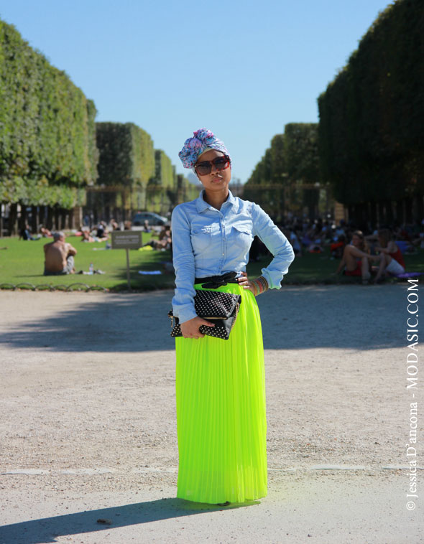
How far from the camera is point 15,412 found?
548 centimetres

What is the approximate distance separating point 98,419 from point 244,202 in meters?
2.21

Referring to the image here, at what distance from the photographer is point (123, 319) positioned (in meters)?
10.6

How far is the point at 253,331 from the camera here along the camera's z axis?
3.62 meters

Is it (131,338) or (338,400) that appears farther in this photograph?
(131,338)

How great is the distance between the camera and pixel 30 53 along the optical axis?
3581 cm

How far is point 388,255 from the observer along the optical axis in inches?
598

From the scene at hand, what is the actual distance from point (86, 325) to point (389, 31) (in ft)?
71.1

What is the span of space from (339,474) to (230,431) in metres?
0.79

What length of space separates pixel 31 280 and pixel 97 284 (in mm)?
1664

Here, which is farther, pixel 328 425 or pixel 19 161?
pixel 19 161

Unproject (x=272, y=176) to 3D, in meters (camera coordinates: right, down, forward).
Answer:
(6.00, -9.41, 75.38)

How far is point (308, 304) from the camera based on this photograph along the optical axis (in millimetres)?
11914

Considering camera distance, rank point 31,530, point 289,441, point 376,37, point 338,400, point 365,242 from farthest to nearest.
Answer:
point 376,37
point 365,242
point 338,400
point 289,441
point 31,530

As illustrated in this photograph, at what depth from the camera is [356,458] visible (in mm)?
4254

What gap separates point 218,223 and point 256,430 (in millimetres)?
999

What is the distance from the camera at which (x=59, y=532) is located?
127 inches

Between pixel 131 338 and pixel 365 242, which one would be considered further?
pixel 365 242

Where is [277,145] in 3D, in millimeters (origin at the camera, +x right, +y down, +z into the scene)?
(6521, -12579, 75625)

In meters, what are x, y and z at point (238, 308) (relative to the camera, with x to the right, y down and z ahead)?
(0.13, 0.17, 3.57)

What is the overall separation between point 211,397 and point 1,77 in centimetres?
3035

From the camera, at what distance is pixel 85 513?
348 cm

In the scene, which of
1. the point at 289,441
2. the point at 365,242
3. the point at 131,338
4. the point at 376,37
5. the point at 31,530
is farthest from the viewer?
the point at 376,37
